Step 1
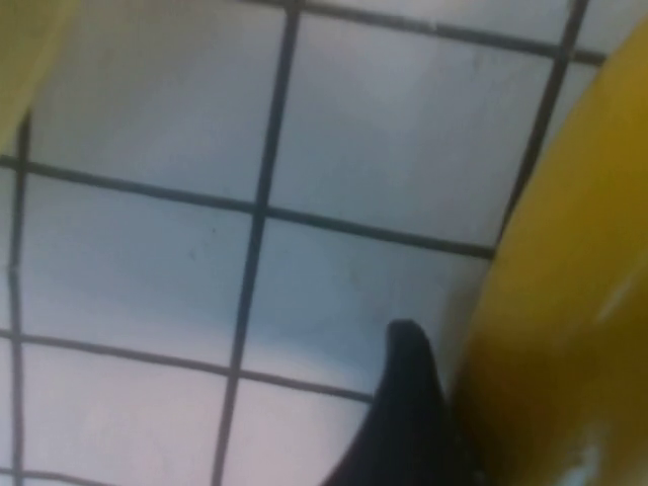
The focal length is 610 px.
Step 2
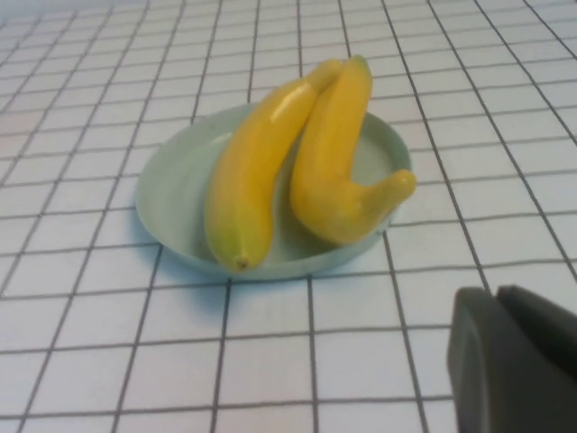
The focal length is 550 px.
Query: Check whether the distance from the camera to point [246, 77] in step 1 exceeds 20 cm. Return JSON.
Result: {"result": false}
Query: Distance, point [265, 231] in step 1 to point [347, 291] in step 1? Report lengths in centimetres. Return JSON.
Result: {"result_cm": 2}
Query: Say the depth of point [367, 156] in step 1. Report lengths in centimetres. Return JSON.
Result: {"result_cm": 13}
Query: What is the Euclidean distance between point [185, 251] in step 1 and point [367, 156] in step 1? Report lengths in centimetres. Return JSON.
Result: {"result_cm": 5}
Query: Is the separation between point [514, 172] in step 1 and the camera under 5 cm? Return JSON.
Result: {"result": false}
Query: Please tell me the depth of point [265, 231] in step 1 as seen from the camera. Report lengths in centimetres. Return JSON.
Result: {"result_cm": 13}
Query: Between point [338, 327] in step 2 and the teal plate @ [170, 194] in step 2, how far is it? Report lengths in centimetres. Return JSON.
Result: {"result_cm": 18}
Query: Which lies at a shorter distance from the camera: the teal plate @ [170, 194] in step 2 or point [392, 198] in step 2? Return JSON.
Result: {"result": "point [392, 198] in step 2"}
